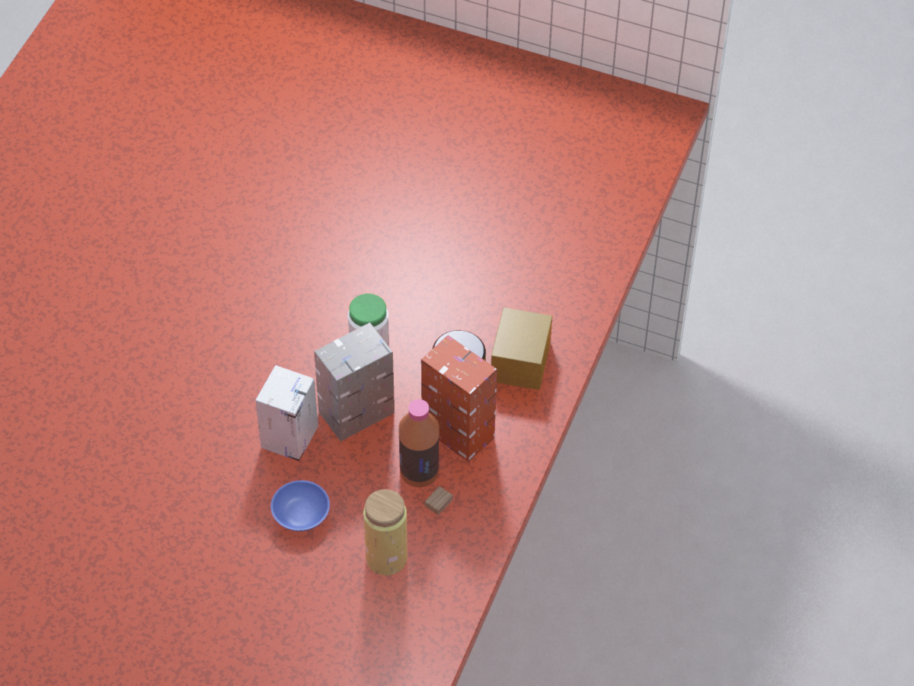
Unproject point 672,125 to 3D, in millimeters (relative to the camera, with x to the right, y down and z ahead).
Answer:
(369, -373, 3797)

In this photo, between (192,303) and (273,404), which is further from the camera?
(192,303)

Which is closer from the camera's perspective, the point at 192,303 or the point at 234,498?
the point at 234,498

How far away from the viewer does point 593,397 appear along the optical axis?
172.60 inches

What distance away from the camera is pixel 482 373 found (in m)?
3.262

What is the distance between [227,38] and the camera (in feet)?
12.835

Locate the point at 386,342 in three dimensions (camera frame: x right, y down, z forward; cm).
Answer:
(-11.0, -0.1, 345.5)

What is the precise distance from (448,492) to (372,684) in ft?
1.094

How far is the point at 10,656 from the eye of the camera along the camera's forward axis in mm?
3184

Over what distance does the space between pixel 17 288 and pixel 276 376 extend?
20.84 inches

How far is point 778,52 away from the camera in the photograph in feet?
16.214

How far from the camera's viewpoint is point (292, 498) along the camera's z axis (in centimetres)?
333.9

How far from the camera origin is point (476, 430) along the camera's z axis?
333.7cm

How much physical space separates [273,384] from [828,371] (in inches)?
59.31

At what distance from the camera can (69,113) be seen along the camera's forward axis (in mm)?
3804

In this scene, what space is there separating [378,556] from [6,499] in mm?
584

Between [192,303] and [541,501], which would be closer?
[192,303]
